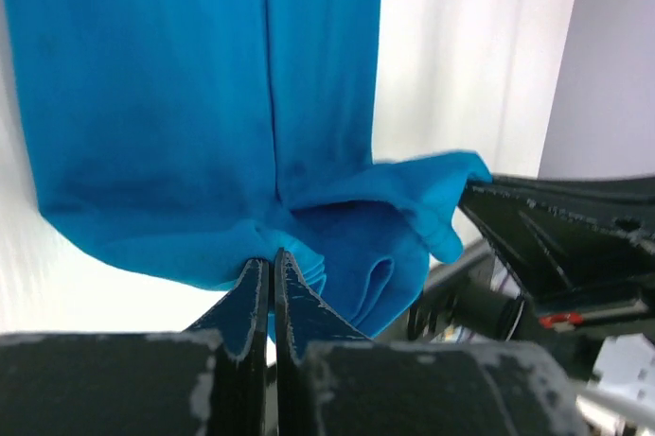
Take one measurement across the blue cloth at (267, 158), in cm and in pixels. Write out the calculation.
Real size ≈ 22.3 cm
Endpoints: (30, 158), (478, 158)
Apparent size = 478 − 30 = 448 px
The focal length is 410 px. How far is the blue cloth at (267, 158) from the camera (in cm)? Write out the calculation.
Distance = focal length × real size / apparent size = 410 × 22.3 / 448 = 20.4 cm
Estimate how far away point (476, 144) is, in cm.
45.9
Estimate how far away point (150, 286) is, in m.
0.231
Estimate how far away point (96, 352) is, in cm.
3.3
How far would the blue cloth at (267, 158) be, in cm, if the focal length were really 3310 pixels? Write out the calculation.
Distance = focal length × real size / apparent size = 3310 × 22.3 / 448 = 164.8 cm
